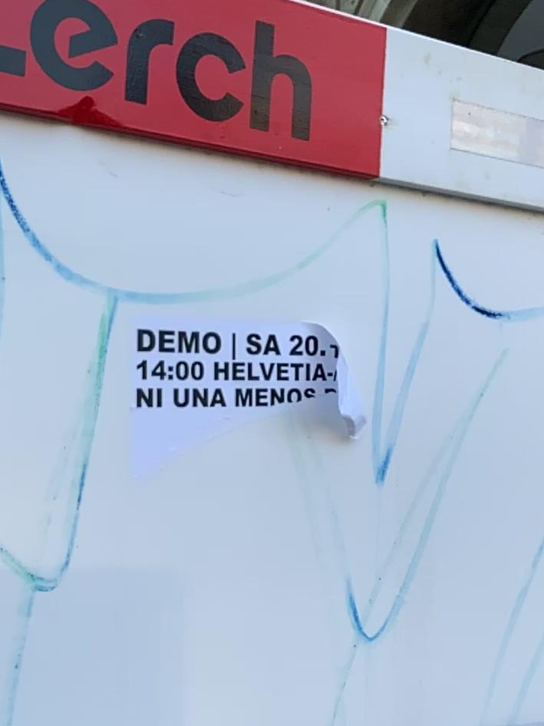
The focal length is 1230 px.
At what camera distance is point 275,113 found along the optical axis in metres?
1.13

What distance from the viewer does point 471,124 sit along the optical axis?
1270 mm

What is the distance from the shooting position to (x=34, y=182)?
40.2 inches

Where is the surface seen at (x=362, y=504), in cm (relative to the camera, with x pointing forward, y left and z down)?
(121, -9, 14)

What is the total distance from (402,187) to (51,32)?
396 mm

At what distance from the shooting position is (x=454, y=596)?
1286 mm

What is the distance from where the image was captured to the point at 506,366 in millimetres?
1315

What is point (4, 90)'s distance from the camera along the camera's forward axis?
992 millimetres

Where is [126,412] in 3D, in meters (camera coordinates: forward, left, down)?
(1.07, 0.12, 0.04)

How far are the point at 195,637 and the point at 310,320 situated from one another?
0.31m

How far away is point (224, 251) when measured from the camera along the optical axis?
1122 millimetres

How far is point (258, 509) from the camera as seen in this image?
1146 mm

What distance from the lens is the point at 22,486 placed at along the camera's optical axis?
1.01m

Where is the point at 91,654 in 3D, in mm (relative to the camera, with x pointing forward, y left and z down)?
(1045, 151, 245)
